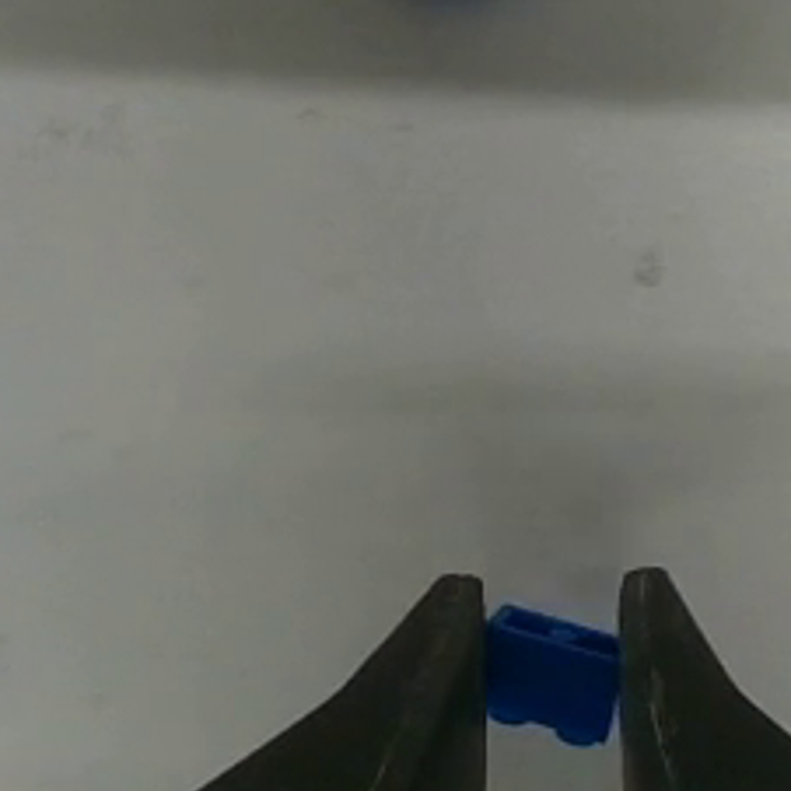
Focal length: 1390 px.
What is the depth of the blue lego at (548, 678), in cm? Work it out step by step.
Real size ≈ 1.1 cm
Edge pixels: (535, 722), (565, 622)
Apparent size = √((565 − 535)² + (722 − 622)²) = 104 px
Distance from the camera = focal length × real size ÷ apparent size = 1390 × 1.1 ÷ 104 = 14.7 cm
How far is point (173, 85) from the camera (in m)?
0.166
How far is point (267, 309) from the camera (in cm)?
16.7
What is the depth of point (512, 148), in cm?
16.0
